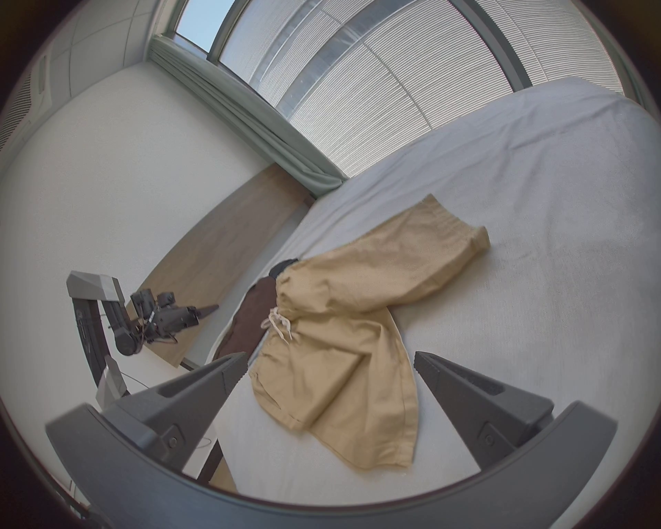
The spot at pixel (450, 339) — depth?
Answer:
I'd estimate 16.0 centimeters.
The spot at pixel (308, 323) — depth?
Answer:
I'd estimate 33.9 centimeters.
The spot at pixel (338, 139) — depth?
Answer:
I'd estimate 106.1 centimeters.
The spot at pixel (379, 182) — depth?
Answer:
I'd estimate 67.6 centimeters.
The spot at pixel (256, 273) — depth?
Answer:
I'd estimate 103.7 centimeters.
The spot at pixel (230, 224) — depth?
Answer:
I'd estimate 99.2 centimeters.
